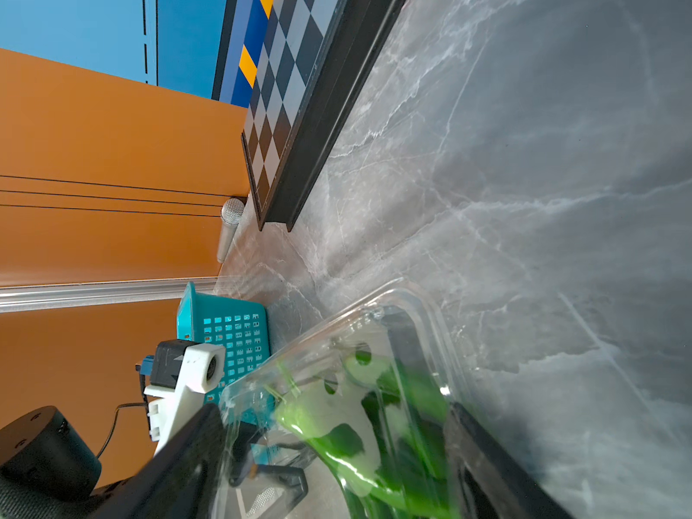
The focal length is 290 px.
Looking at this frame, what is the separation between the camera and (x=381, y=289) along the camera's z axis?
0.217 meters

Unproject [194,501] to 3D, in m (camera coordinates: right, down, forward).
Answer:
(-0.042, 0.063, 0.080)

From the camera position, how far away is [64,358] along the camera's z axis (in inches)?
26.89

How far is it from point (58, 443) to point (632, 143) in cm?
35.2

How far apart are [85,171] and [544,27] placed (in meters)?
0.585

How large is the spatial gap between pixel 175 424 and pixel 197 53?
370 mm

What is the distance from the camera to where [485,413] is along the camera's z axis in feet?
0.500

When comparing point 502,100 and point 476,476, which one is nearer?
point 476,476

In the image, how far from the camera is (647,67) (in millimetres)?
102

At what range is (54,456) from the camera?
7.57 inches

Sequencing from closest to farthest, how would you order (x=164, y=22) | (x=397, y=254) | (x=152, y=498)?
(x=152, y=498)
(x=397, y=254)
(x=164, y=22)

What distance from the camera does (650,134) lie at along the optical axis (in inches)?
4.00

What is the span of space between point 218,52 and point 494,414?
16.82 inches

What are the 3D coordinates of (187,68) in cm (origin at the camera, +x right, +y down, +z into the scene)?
(-19.7, -22.1, 34.5)

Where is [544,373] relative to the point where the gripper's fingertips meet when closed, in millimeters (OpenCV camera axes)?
(89, -4, 34)

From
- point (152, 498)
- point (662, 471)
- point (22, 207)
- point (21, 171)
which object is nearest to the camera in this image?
point (152, 498)

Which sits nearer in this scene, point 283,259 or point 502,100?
point 502,100

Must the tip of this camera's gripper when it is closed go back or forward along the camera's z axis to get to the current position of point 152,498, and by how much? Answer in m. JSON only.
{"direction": "back", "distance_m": 0.035}

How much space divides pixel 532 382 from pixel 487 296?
39 millimetres

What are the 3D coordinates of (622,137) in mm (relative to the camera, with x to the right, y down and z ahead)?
(97, -40, 107)

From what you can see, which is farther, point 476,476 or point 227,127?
point 227,127

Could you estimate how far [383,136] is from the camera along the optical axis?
0.695ft

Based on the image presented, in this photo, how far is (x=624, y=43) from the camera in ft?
0.347

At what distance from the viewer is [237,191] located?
574 millimetres

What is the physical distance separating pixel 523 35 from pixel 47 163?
59.0 cm

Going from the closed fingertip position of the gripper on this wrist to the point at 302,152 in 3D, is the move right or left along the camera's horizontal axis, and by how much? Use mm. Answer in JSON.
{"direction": "left", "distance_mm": 38}

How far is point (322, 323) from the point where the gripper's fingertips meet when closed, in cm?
19.8
